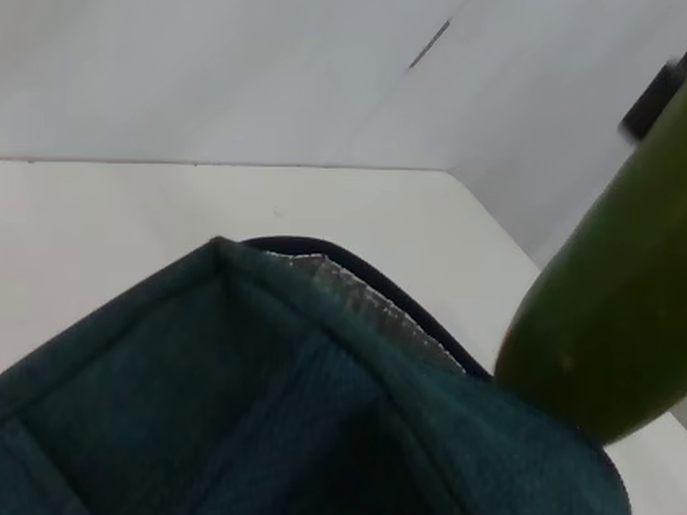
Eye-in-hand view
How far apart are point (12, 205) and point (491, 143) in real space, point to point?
56.3 cm

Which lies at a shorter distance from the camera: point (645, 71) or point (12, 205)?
point (12, 205)

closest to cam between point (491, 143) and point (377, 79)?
point (377, 79)

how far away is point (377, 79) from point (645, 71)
49.3 cm

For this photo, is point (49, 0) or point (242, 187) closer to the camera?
point (49, 0)

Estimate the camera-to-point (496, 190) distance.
109.9 cm

